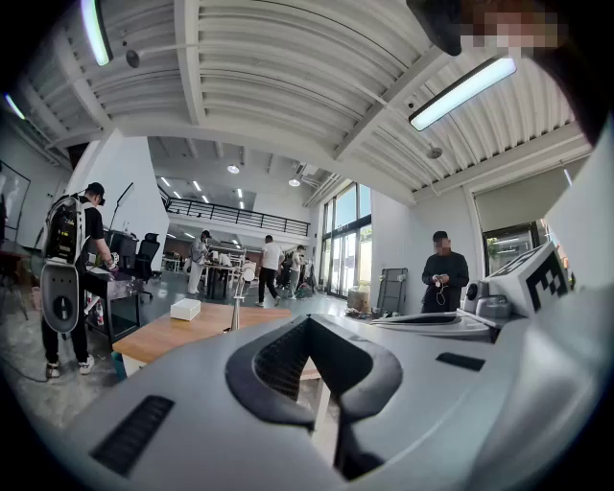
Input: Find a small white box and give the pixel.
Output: (x=185, y=310)
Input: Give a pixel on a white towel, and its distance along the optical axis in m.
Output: not in this picture
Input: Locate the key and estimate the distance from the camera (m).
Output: key not found
